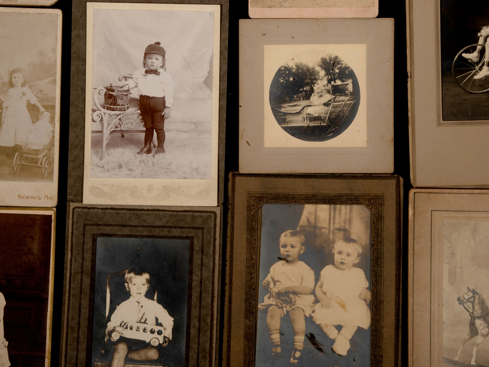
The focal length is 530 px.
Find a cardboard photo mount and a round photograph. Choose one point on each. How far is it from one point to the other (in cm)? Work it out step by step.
Cardboard photo mount: pixel (243, 317), depth ≈ 44.1 cm
Round photograph: pixel (315, 95), depth ≈ 44.2 cm
Difference across the image ≈ 19.2 cm
Depth difference = 44.2 - 44.1 = 0.1 cm
Distance = sqrt(difference across the image^2 + depth difference^2) = sqrt(19.2^2 + 0.1^2) = 19.2 cm
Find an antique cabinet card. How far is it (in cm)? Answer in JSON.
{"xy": [312, 306], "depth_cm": 44.0}
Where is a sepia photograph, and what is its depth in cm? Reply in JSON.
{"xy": [315, 293], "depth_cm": 44.0}
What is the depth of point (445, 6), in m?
0.44
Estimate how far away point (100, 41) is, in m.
0.44
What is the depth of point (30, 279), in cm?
44.4
